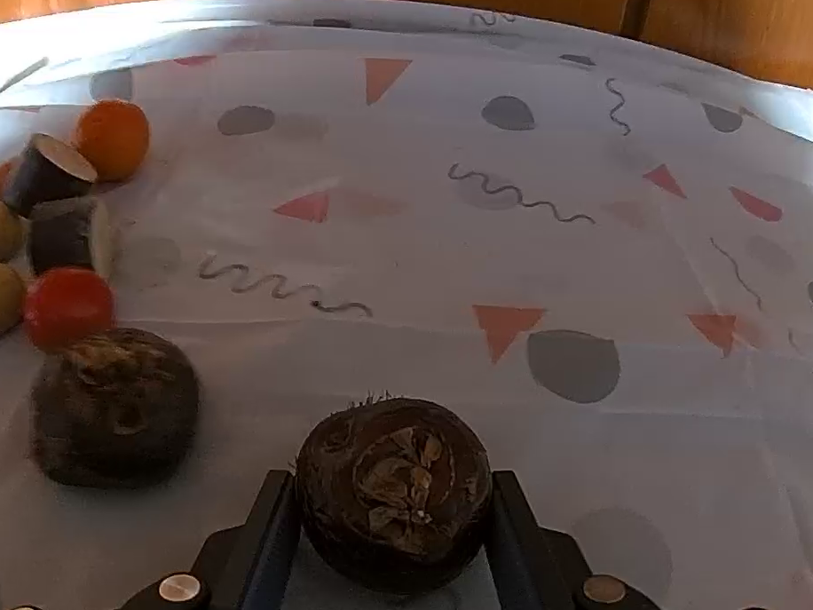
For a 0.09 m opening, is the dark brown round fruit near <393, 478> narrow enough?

yep

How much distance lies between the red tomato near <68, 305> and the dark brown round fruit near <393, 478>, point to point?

0.110 m

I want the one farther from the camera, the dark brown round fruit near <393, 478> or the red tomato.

the red tomato

